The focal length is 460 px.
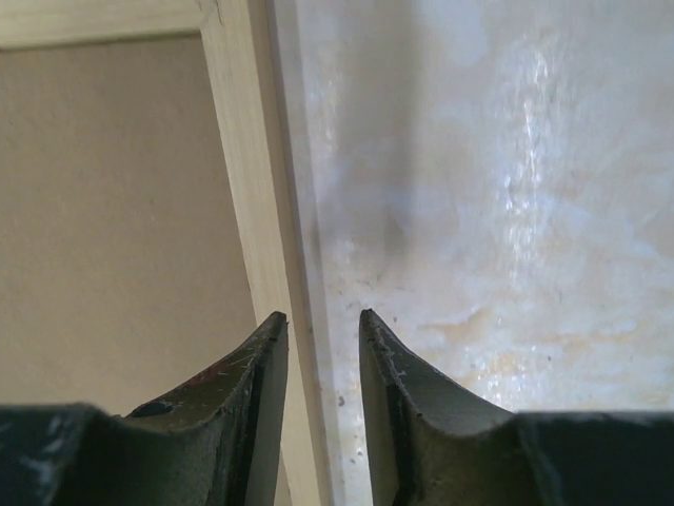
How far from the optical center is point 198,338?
201mm

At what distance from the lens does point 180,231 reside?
175 millimetres

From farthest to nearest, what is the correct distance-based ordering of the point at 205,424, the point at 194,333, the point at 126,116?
the point at 194,333, the point at 126,116, the point at 205,424

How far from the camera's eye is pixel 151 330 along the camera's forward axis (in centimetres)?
20.3

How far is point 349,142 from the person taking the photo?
5.92 inches

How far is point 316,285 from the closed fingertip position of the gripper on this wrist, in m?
0.033

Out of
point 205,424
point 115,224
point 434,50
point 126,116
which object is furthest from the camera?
point 115,224

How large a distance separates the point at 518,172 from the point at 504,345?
2.80 inches

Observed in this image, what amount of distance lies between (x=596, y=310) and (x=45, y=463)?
177mm

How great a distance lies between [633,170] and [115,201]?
180mm

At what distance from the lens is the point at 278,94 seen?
147 millimetres

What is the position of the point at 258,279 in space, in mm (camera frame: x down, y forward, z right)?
(10, 170, -29)

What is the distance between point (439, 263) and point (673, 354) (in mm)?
95

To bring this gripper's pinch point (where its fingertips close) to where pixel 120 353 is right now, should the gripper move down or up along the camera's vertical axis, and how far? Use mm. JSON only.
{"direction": "down", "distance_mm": 26}

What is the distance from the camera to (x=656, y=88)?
129 mm

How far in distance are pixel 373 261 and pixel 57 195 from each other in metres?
0.126

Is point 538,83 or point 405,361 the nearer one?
point 405,361

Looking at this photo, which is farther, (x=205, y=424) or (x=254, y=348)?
(x=254, y=348)

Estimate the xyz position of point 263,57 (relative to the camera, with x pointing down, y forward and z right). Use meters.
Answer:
(-0.059, 0.137, -0.022)

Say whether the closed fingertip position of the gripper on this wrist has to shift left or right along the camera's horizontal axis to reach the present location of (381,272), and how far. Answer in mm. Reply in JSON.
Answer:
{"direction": "right", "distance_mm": 21}

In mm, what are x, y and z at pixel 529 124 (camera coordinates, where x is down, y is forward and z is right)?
(-39, 139, 59)

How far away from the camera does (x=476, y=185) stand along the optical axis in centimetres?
15.1

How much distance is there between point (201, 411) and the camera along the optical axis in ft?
0.233

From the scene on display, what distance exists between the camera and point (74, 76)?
0.153 m

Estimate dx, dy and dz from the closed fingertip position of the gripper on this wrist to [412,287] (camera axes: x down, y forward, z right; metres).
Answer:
(-0.008, 0.025, 0.033)

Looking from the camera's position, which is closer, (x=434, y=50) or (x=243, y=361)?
(x=243, y=361)

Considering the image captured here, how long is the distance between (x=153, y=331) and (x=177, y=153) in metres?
0.086
